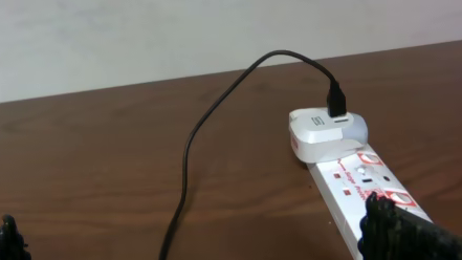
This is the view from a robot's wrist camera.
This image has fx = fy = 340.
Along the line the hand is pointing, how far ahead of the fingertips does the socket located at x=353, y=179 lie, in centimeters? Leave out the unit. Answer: 18.3
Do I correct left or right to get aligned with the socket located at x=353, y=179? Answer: right
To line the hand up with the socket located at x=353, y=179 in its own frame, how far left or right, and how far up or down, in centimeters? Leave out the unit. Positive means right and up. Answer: [15.2, -10.3]
